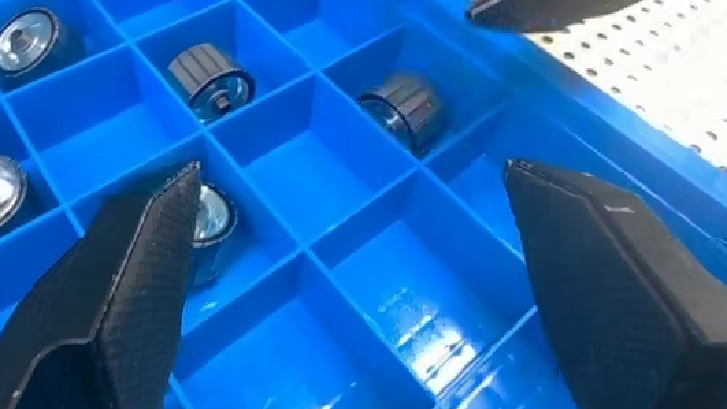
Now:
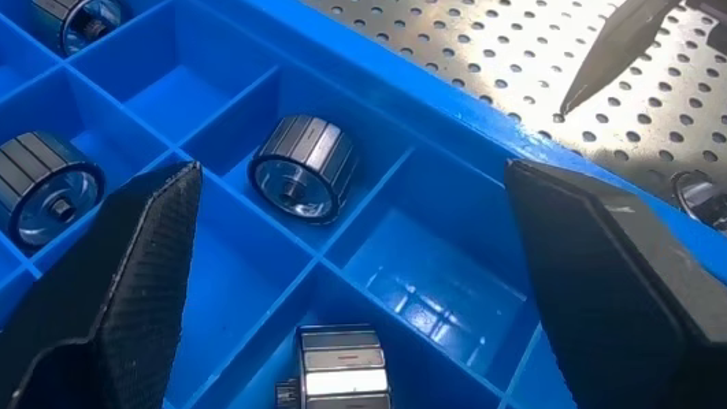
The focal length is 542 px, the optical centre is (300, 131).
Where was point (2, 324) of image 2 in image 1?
hidden
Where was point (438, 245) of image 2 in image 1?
hidden
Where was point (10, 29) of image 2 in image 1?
out of view
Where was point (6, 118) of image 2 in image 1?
[189, 31]
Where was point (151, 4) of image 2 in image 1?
out of view
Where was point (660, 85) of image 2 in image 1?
out of view
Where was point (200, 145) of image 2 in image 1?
[333, 74]
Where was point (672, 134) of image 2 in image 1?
out of view
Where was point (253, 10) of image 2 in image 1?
out of view
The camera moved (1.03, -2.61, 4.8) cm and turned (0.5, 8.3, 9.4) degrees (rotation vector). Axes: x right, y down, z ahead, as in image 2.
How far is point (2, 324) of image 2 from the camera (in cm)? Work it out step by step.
In image 1: hidden, so can't triangulate
Depth by eye ≈ 14.1 cm
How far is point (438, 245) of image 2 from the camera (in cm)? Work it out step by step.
In image 1: hidden, so can't triangulate
Depth by eye ≈ 18.8 cm
